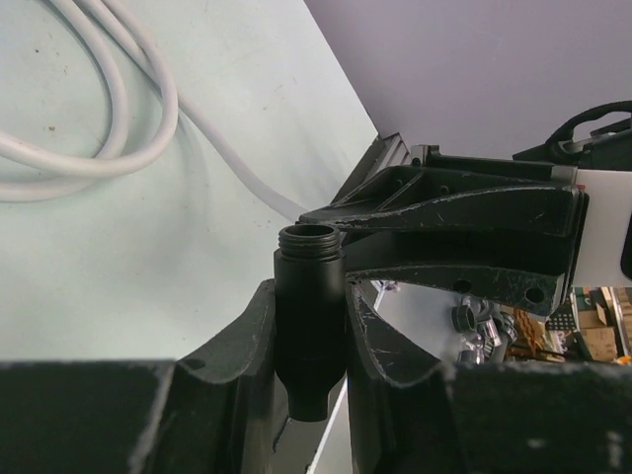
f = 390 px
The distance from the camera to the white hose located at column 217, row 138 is 43.9 cm.
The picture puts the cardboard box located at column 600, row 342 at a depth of 359.4 cm.
